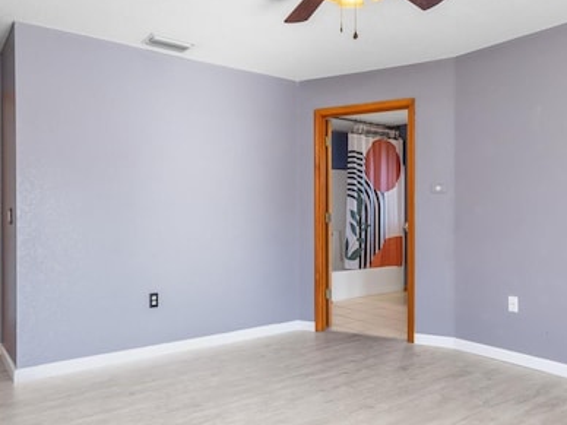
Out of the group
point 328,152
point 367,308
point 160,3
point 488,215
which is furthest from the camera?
point 367,308

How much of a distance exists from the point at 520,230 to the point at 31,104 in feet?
11.6

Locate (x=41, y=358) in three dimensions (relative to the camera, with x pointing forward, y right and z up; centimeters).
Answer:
(337, -165, -100)

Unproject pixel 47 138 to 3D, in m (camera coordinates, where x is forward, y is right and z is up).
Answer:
(3.42, -1.62, 0.51)

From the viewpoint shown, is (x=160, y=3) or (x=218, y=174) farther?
(x=218, y=174)

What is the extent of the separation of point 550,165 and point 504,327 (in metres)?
1.24

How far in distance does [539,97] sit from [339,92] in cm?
173

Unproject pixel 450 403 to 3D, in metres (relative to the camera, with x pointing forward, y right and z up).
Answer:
(2.84, 0.98, -1.12)

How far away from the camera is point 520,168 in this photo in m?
3.57

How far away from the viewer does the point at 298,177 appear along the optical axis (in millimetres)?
4760

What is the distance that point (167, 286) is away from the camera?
3.93 meters

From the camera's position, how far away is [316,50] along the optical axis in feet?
12.6

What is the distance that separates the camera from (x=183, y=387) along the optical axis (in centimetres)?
315

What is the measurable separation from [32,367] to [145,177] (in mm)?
1544

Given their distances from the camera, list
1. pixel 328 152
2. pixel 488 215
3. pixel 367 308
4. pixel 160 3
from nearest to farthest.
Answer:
pixel 160 3
pixel 488 215
pixel 328 152
pixel 367 308

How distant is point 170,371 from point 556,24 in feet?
11.6

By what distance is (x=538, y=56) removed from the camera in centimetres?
345

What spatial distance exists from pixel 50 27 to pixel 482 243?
3.50 meters

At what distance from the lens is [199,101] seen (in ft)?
13.6

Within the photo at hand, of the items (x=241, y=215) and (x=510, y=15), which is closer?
(x=510, y=15)

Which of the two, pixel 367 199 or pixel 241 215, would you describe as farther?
pixel 367 199

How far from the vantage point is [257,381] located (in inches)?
128

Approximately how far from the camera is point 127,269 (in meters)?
3.75
